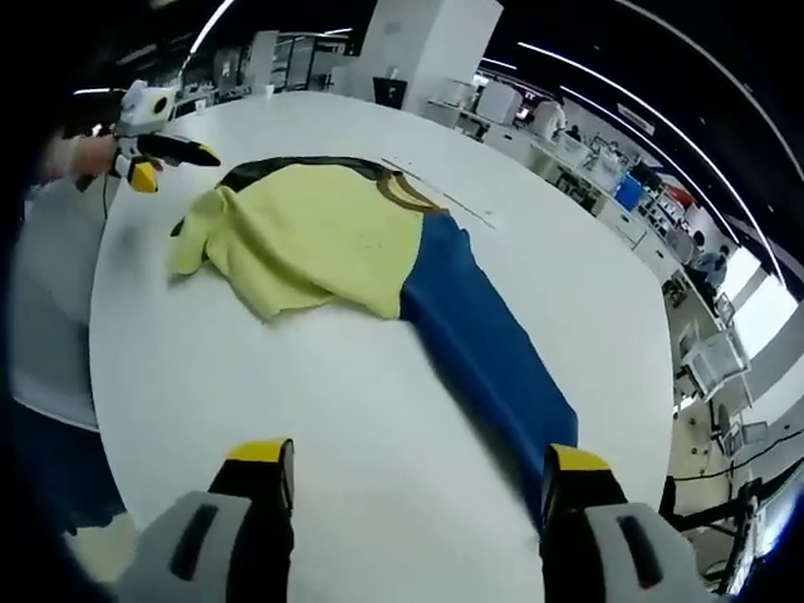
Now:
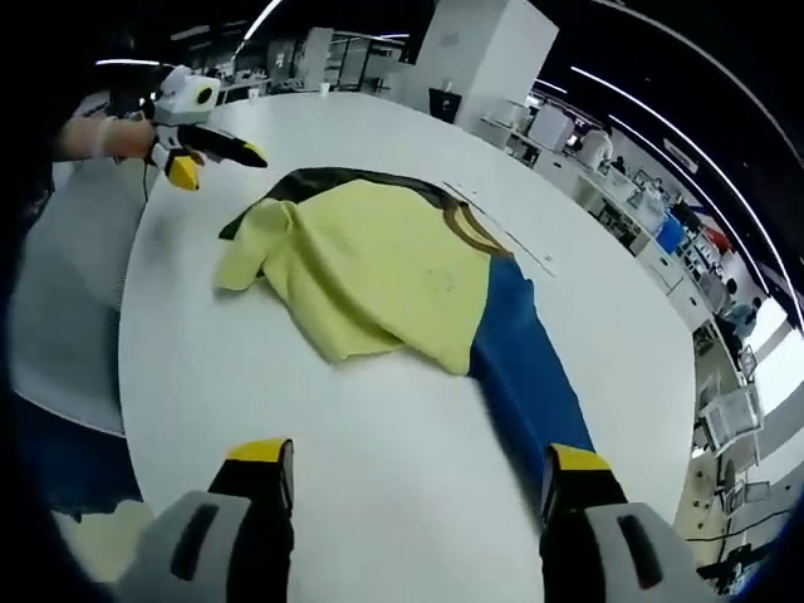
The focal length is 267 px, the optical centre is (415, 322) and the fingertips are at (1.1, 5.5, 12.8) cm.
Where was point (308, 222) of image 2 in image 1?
[245, 205]
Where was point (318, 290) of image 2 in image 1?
[254, 260]
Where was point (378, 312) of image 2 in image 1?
[311, 271]
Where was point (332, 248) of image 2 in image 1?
[267, 224]
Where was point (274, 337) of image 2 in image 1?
[217, 308]
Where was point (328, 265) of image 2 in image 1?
[263, 238]
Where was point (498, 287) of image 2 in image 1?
[430, 238]
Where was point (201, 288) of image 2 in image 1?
[157, 278]
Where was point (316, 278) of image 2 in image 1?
[252, 250]
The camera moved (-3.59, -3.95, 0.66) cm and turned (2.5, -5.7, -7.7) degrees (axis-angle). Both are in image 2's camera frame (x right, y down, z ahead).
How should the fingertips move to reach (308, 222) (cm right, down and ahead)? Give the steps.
Same point in image 1: (245, 205)
Lens distortion: too large to triangulate
Estimated depth ~ 21.2 cm
Right of the camera ~ -9.6 cm
Down from the camera ~ -8.9 cm
Offset = (right, down, depth) - fingertips = (-9.6, -8.9, 21.2) - (1.1, 5.5, 12.8) = (-10.7, -14.4, 8.4) cm
If I closed now, would that point be between the fingertips? no
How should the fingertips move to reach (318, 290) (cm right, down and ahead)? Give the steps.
Same point in image 1: (254, 260)
Lens distortion: too large to triangulate
Estimated depth ~ 22.4 cm
Right of the camera ~ -8.6 cm
Down from the camera ~ -2.8 cm
Offset = (right, down, depth) - fingertips = (-8.6, -2.8, 22.4) - (1.1, 5.5, 12.8) = (-9.7, -8.3, 9.6) cm
If I closed now, would that point be between the fingertips? no
